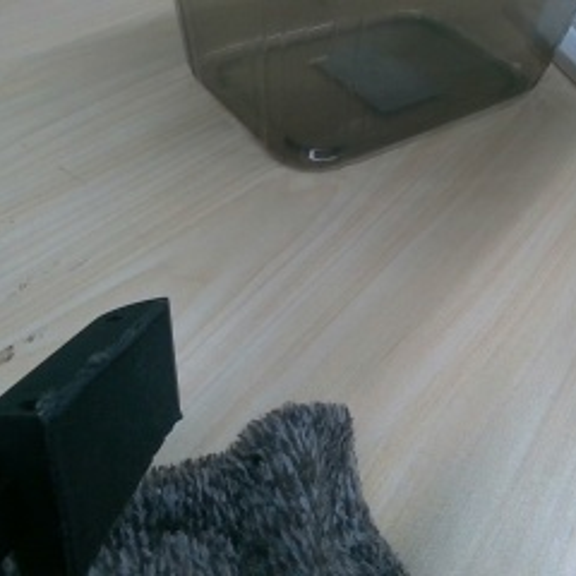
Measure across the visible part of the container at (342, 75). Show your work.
Actual size ~ 19.6 cm
Edges: (202, 84), (534, 84)
Apparent size = 534 - 202 = 332 px
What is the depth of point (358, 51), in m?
0.211
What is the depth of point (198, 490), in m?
0.132
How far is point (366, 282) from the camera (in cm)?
21.5
